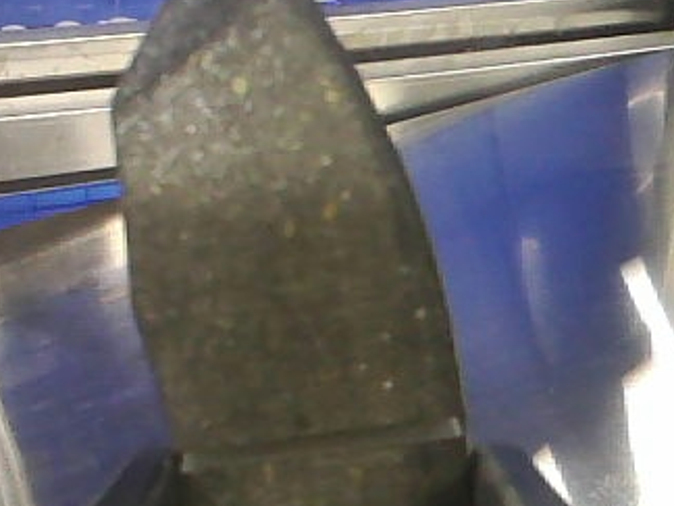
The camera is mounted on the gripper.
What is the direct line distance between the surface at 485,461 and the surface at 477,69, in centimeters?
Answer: 61.2
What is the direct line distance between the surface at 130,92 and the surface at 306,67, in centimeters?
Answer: 1.9
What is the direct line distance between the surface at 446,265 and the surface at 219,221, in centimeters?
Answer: 44.4
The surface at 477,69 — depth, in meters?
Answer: 0.701
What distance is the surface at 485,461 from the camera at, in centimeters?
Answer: 11.3
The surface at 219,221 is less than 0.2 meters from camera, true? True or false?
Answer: True.
